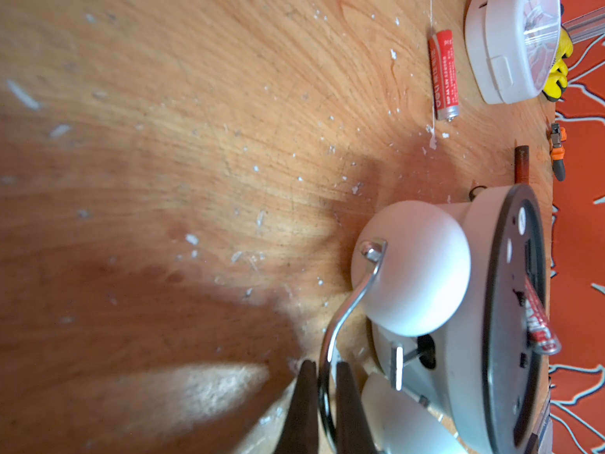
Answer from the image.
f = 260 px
**Question:** To touch the small brown cylinder near (x=523, y=150) and then the thin metal handle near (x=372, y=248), should the gripper travel to the left or right?
**Answer:** left

**Question:** Sweeping the thin metal handle away from the small brown cylinder near (x=523, y=150) means moving it which way in the image, right or left?
**Answer:** left

**Question:** Turning the picture 90 degrees clockwise into portrait, which half would hold the red battery near (x=442, y=41), the top or bottom?
**Answer:** bottom

**Question:** If y increases upward from the bottom of the image, is the y of the small brown cylinder near (x=523, y=150) minus the y of the red battery near (x=442, y=41) negative or positive?
**Answer:** negative

**Question:** If a radar at the camera scanned the scene, which of the thin metal handle or the small brown cylinder near (x=523, y=150) would give the shorter echo delay?
**Answer:** the thin metal handle

**Question:** Which fits the blank to make this true, closer to or farther from: 'the small brown cylinder near (x=523, y=150) is ___ the camera than the thin metal handle'?
**Answer:** farther from

